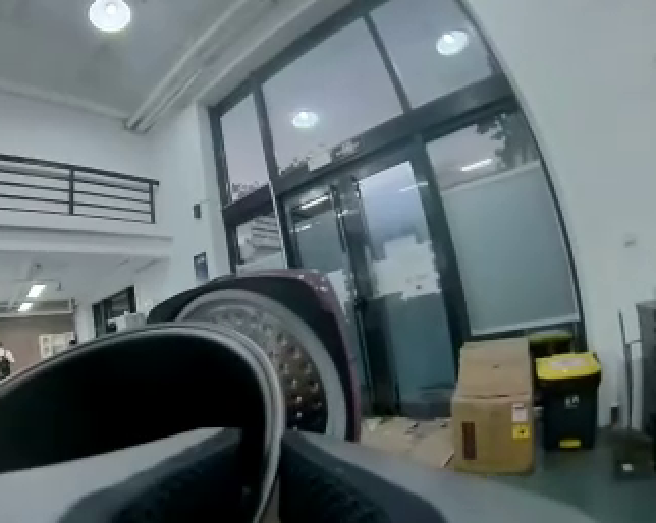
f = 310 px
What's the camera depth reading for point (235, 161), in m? 3.92
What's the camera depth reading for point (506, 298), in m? 2.39
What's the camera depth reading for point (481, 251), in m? 2.49
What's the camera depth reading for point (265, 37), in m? 3.25
